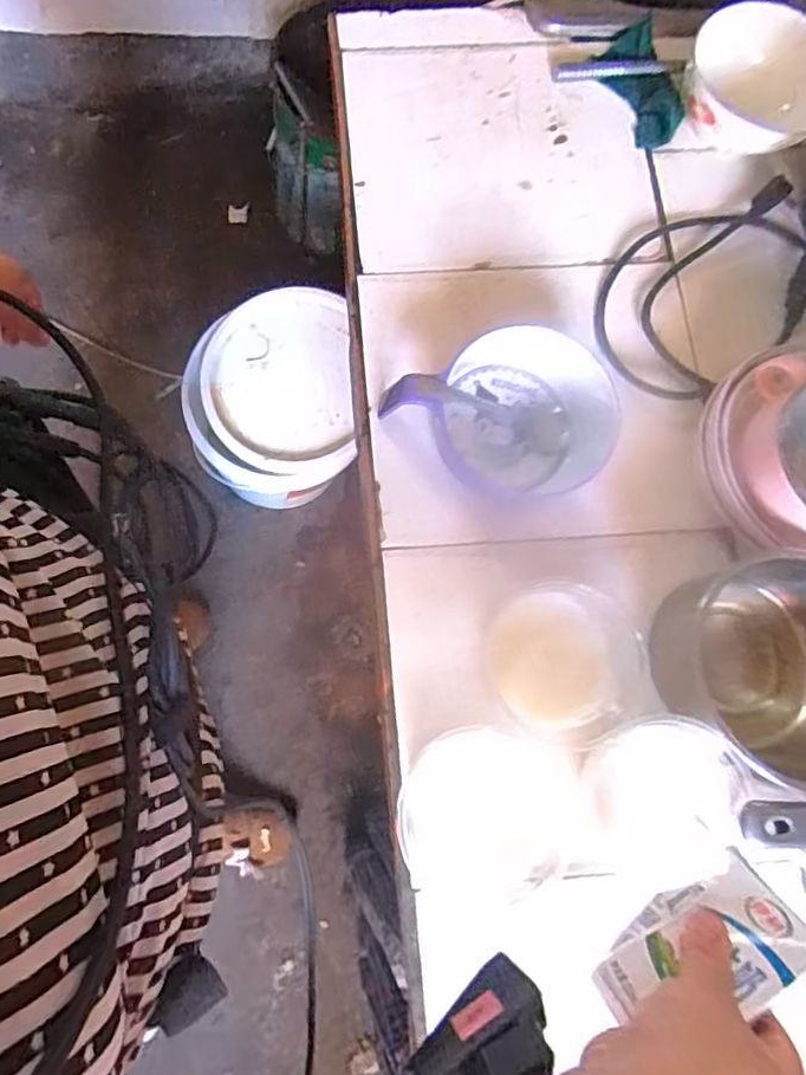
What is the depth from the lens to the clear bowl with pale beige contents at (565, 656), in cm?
50.5
